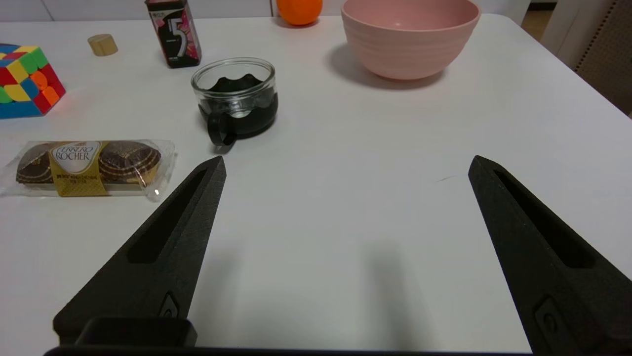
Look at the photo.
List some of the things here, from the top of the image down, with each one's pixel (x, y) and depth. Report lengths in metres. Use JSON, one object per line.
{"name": "pink bowl", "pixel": [396, 39], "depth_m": 0.312}
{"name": "small wooden cylinder", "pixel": [104, 44], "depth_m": 0.462}
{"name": "colorful rubik's cube", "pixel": [29, 86], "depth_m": 0.335}
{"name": "glass cup", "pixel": [237, 98], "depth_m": 0.276}
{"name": "chocolate candy package", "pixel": [133, 167], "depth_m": 0.247}

